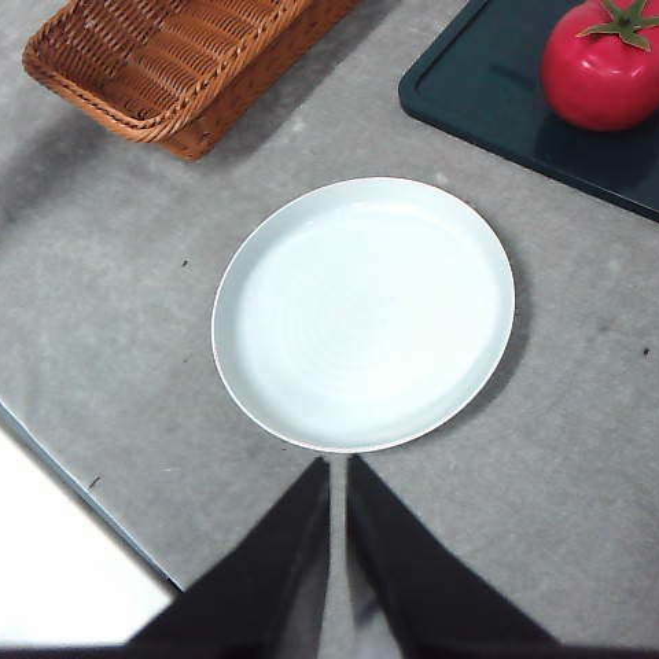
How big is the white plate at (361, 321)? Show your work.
True size ≈ 18.4 cm
Edge pixels: (213, 315), (512, 315)
Apparent size = 512 - 213 = 299 px
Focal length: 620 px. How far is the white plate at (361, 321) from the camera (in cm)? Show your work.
Depth = focal length × true size / apparent size = 620 × 18.4 / 299 = 38.2 cm
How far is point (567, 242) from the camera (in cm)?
37.6
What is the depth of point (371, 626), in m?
0.094
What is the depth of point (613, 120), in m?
0.367
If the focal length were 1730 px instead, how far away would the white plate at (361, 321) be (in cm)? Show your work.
Depth = focal length × true size / apparent size = 1730 × 18.4 / 299 = 106.5 cm
